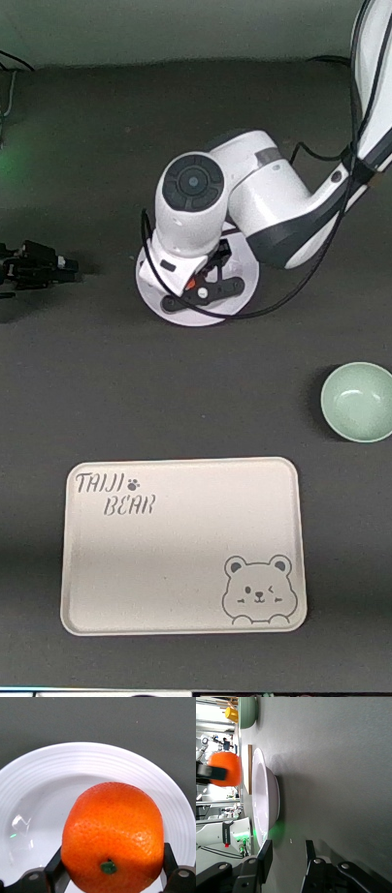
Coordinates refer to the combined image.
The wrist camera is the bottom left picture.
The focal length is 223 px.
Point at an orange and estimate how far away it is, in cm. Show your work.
Pixel: (111, 847)
Opposite edges: (62, 834), (164, 847)
Size in the image = √((164 - 62)² + (847 - 834)²) = 103 px
True size ≈ 6.0 cm
Distance from the camera = focal length · true size / size in the image = 223 · 6.0 / 103 = 13.0 cm
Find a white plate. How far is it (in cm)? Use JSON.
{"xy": [8, 804], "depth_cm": 21.1}
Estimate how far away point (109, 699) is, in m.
0.21
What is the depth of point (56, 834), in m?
0.24
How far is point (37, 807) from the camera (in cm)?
22.6
